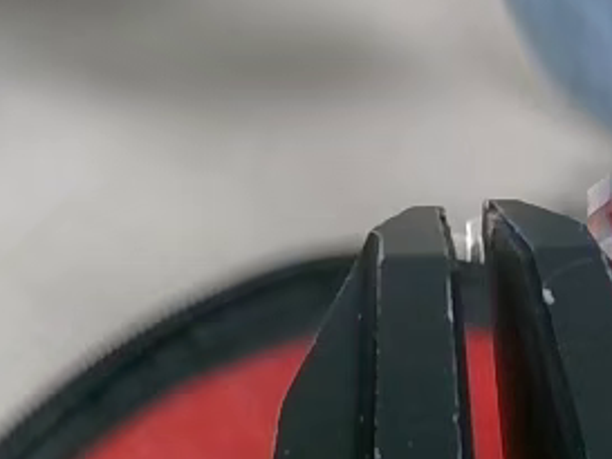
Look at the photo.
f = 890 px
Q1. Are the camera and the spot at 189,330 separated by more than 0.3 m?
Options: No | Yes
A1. No

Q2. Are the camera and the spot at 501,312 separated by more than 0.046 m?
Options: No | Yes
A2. Yes

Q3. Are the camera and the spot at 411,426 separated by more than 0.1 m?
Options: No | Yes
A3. No

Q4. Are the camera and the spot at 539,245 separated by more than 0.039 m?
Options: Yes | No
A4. Yes

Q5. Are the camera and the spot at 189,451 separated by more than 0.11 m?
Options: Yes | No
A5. Yes

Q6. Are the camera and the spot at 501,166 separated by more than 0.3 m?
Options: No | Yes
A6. No

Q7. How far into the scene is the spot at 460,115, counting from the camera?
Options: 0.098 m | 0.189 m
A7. 0.189 m

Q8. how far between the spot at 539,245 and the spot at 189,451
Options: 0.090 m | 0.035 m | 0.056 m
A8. 0.090 m

